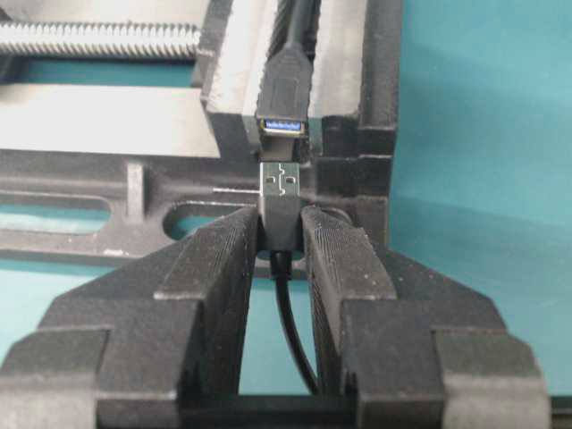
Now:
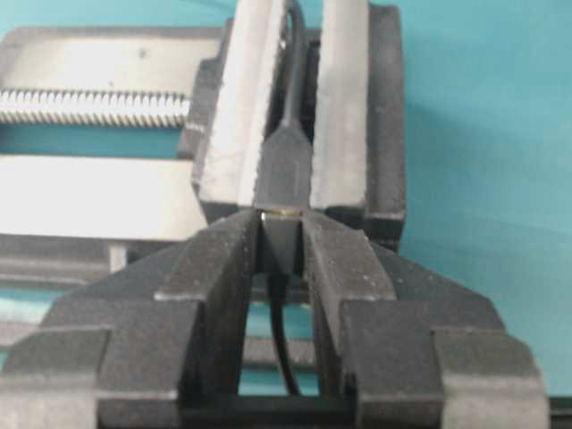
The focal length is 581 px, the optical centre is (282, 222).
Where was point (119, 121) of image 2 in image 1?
[135, 51]
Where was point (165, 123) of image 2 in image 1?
[179, 52]
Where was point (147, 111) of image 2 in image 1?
[162, 41]
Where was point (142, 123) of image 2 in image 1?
[157, 53]
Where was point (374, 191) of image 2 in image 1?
[368, 107]
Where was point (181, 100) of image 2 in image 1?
[193, 31]
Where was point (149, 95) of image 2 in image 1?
[164, 26]
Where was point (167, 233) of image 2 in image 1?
[179, 150]
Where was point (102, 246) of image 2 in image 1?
[120, 163]
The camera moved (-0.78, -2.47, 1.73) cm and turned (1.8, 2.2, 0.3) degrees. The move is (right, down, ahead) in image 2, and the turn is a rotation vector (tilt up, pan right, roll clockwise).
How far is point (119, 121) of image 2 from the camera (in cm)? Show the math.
In image 1: (135, 51)
Lens distortion: small
Without the rotation = (135, 51) rotated by (-1.8, -2.2, -0.3) degrees = (112, 70)
Disparity in y = 70 - 121 = -51 px
Pixels from centre = 70 - 222 = -152 px
Depth = (focal length · move down - pixels from centre · move ahead) / disparity = (581 · (-2.47) - (-152) · 1.73) / (-51) = (-1435.07 - (-262.96)) / (-51) = -1172.11 / (-51) = 23.0 cm
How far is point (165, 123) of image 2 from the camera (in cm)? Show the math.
In image 1: (179, 52)
Lens distortion: small
Without the rotation = (179, 52) rotated by (-1.8, -2.2, -0.3) degrees = (156, 71)
Disparity in y = 71 - 123 = -52 px
Pixels from centre = 71 - 222 = -151 px
Depth = (focal length · move down - pixels from centre · move ahead) / disparity = (581 · (-2.47) - (-151) · 1.73) / (-52) = (-1435.07 - (-261.23)) / (-52) = -1173.84 / (-52) = 22.6 cm
